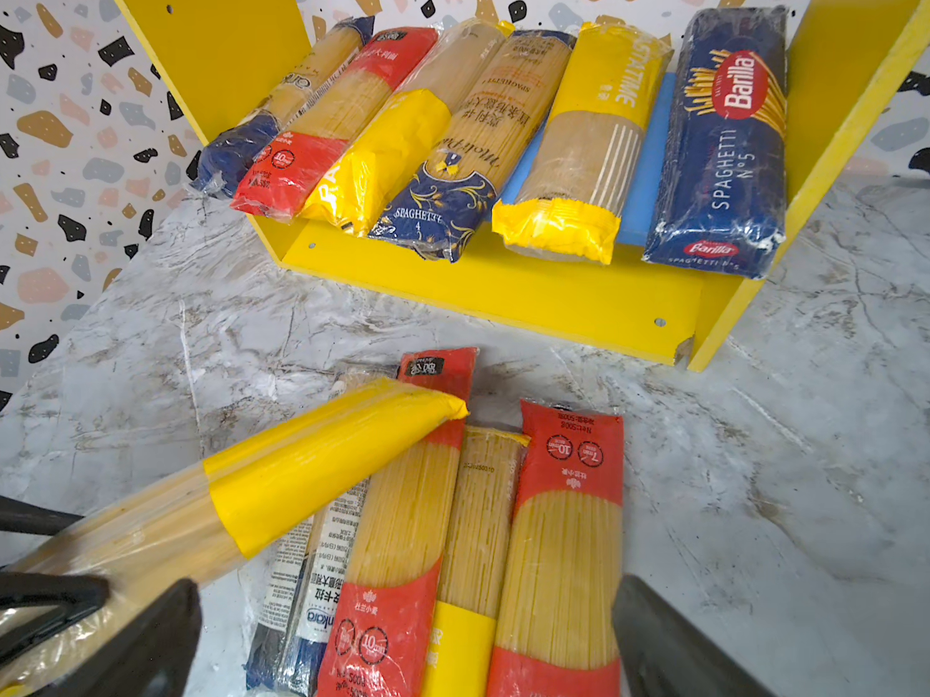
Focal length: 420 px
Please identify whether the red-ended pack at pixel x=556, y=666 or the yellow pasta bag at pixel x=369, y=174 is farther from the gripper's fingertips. the yellow pasta bag
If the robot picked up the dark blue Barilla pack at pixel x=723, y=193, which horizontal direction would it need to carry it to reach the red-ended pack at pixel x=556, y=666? left
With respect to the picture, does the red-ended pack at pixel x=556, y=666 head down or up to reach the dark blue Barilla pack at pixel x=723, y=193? up
